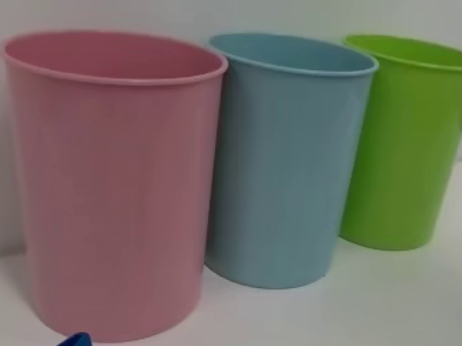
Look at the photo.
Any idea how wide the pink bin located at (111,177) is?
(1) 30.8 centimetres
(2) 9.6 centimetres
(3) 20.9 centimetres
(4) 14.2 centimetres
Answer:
4
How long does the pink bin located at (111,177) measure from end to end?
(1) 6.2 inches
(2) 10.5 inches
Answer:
2
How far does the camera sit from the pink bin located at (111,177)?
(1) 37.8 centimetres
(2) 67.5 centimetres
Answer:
1
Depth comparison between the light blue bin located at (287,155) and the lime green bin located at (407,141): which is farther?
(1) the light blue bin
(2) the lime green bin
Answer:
2
